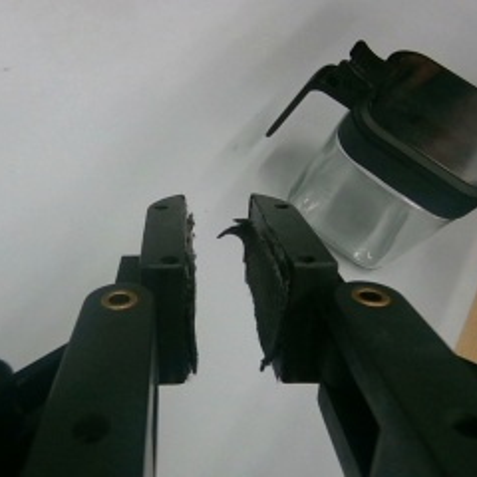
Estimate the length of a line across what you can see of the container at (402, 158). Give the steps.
Real span ≈ 9.3 cm
Opposite edges: (335, 63), (447, 223)
Apparent span = √((447 - 335)² + (223 - 63)²) = 195 px
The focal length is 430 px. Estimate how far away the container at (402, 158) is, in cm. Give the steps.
Distance = focal length · real span / apparent span = 430 · 9.3 / 195 = 20.5 cm
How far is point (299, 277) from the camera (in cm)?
8.1
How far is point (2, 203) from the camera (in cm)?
23.2
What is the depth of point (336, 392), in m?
0.076
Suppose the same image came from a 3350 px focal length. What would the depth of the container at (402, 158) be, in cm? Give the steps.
Distance = focal length · real span / apparent span = 3350 · 9.3 / 195 = 159.8 cm
